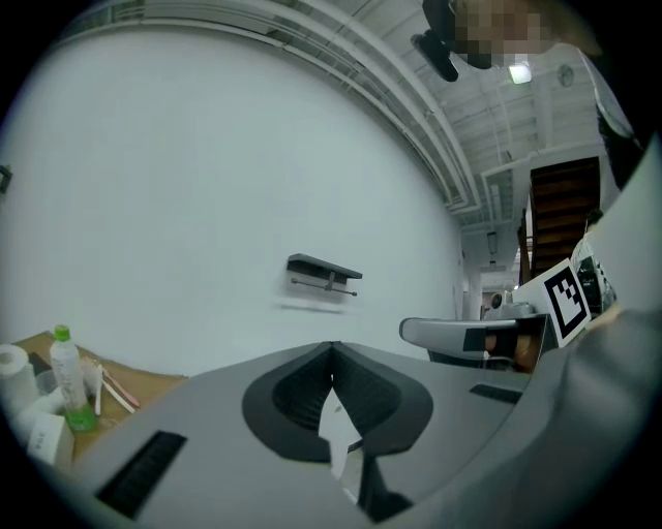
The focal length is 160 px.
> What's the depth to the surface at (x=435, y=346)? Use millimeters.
It's roughly 114 millimeters from the lens.
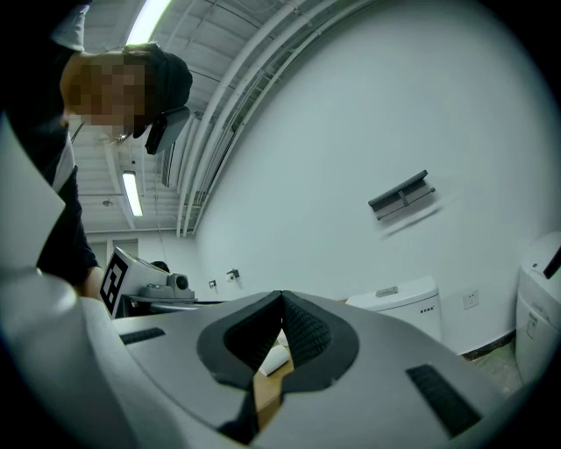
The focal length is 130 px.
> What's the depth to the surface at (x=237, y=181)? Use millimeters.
It's roughly 1506 millimeters from the lens.
